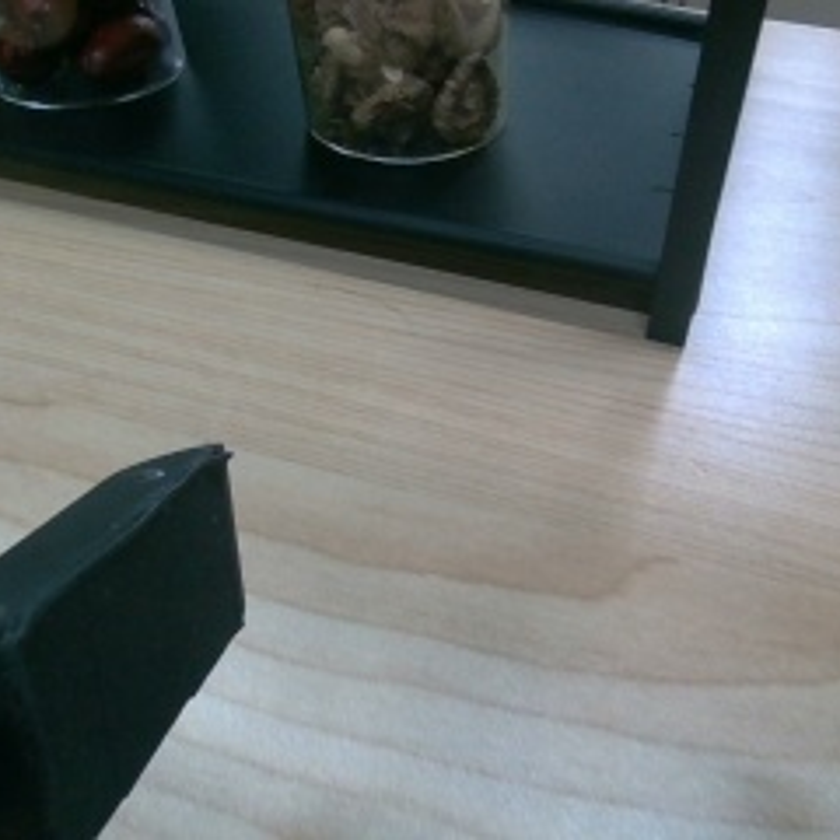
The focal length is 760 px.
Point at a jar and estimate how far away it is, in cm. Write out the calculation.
Position in the image: (397, 57)
Endpoints: (302, 82), (502, 82)
Span in pixels = 502 - 302 = 200 px
True span ~ 6.0 cm
Depth = focal length * true span / span in pixels = 760 * 6.0 / 200 = 22.8 cm
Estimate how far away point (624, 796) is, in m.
0.114
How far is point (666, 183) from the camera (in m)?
0.229
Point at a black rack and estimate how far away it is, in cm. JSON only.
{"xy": [568, 215], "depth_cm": 21.4}
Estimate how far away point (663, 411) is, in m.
0.173
